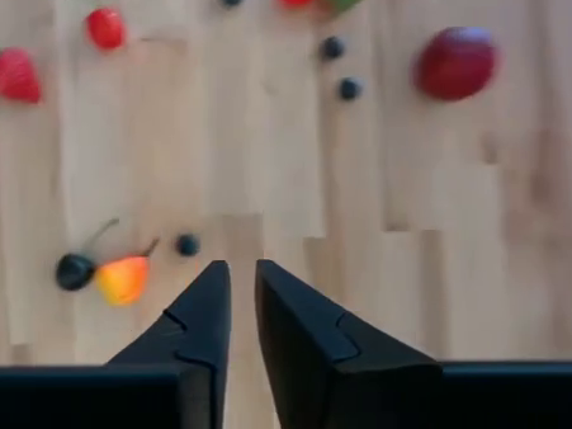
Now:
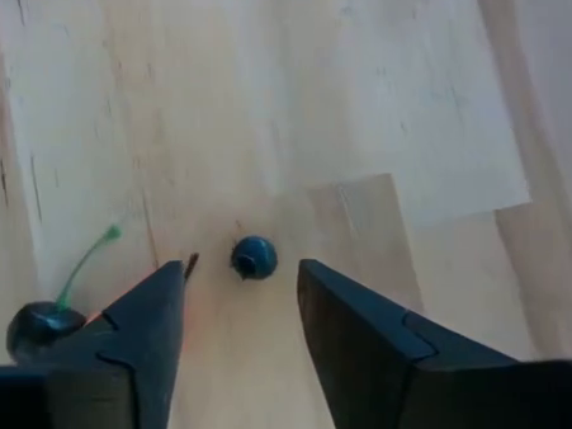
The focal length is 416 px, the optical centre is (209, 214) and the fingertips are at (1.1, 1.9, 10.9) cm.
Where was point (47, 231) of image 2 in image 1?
[75, 214]
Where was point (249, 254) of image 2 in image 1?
[186, 243]
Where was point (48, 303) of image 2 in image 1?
[79, 255]
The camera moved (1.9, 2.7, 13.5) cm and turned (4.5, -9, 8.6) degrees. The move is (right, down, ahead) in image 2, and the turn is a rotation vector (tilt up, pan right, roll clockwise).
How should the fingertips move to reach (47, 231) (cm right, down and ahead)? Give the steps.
Match in image 1: (75, 214)
Lens distortion: small
With the camera's turn undone = (75, 214) rotated by (-4.5, 9, -8.6) degrees = (147, 261)
Disparity in x = 147 - 47 = 100 px
Pixels from centre = 147 - 209 = -62 px
Depth = (focal length · move right - pixels from centre · move ahead) / disparity = (416 · 1.9 - (-62) · 13.5) / 100 = (790.4 - (-837)) / 100 = 1627.4 / 100 = 16.3 cm
Right of the camera = (x - centre x) · depth / focal length = (47 - 209) · 16.3 / 416 = -6.3 cm
Down from the camera = (y - centre y) · depth / focal length = (231 - 214) · 16.3 / 416 = 0.7 cm
From the fingertips = (right, down, depth) - fingertips = (-6.3, 0.7, 16.3) - (1.1, 1.9, 10.9) = (-7.4, -1.2, 5.4) cm
Would the fingertips close on that exact spot? no
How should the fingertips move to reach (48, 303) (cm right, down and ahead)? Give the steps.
Match in image 1: (79, 255)
Lens distortion: small
With the camera's turn undone = (79, 255) rotated by (-4.5, 9, -8.6) degrees = (156, 300)
Disparity in x = 156 - 48 = 108 px
Pixels from centre = 156 - 209 = -53 px
Depth = (focal length · move right - pixels from centre · move ahead) / disparity = (416 · 1.9 - (-53) · 13.5) / 108 = (790.4 - (-715.5)) / 108 = 1505.9 / 108 = 13.9 cm
Right of the camera = (x - centre x) · depth / focal length = (48 - 209) · 13.9 / 416 = -5.4 cm
Down from the camera = (y - centre y) · depth / focal length = (303 - 214) · 13.9 / 416 = 3.0 cm
From the fingertips = (right, down, depth) - fingertips = (-5.4, 3.0, 13.9) - (1.1, 1.9, 10.9) = (-6.5, 1.1, 3.0) cm
Would the fingertips close on that exact spot? no
